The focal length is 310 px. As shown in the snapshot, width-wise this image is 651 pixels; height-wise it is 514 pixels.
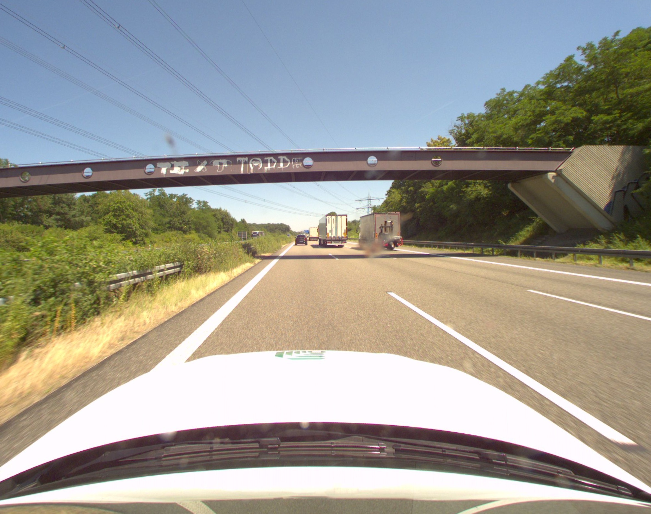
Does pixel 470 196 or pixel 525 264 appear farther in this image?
pixel 470 196

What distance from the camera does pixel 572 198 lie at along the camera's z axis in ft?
67.1

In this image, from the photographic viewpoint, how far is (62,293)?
16.2 feet

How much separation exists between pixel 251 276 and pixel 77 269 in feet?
21.5

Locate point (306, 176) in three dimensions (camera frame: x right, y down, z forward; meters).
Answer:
(-1.36, -5.40, 20.87)

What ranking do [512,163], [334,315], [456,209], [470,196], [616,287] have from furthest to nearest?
[456,209] > [470,196] > [512,163] > [616,287] > [334,315]

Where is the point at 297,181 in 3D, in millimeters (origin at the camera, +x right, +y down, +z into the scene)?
(-2104, -5436, 22392)

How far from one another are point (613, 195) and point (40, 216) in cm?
7066

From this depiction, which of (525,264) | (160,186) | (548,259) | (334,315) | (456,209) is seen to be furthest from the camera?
(456,209)

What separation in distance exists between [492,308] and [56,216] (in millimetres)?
65582

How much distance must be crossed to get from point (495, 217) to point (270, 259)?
27468 mm

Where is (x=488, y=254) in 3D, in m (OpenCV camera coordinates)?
(11.21, -0.22, 22.97)

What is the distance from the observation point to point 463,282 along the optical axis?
404 inches

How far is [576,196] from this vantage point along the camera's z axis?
20.3 meters

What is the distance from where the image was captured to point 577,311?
6.62 meters

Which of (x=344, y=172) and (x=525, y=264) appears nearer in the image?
(x=525, y=264)

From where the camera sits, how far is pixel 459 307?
269 inches

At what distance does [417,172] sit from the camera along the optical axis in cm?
2051

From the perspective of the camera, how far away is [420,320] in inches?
231

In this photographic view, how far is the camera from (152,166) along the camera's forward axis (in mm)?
18378

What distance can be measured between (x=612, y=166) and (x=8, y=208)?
71.0m

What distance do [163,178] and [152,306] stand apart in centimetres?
1553

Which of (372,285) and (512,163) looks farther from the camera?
(512,163)
